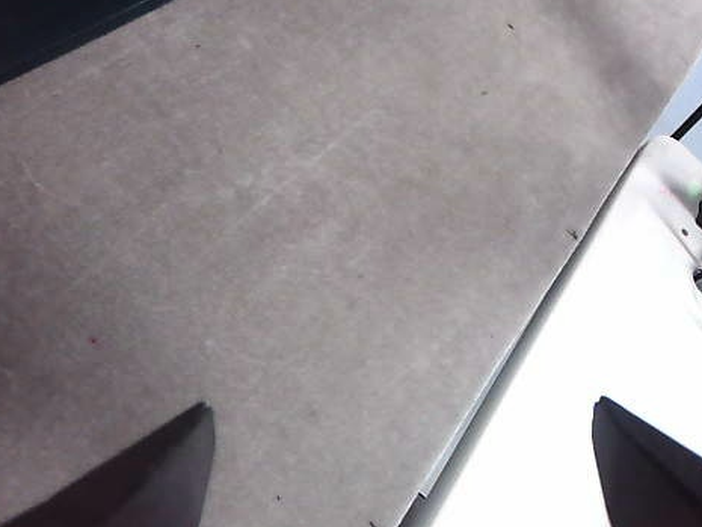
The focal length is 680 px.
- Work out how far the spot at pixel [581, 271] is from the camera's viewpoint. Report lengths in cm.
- 41.0 centimetres
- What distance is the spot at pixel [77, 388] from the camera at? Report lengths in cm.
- 27.3 centimetres
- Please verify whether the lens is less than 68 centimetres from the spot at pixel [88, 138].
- yes
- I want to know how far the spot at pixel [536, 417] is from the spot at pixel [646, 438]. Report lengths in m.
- 0.266 metres
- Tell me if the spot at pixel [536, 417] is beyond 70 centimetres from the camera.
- no
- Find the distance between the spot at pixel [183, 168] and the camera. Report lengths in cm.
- 32.7 centimetres
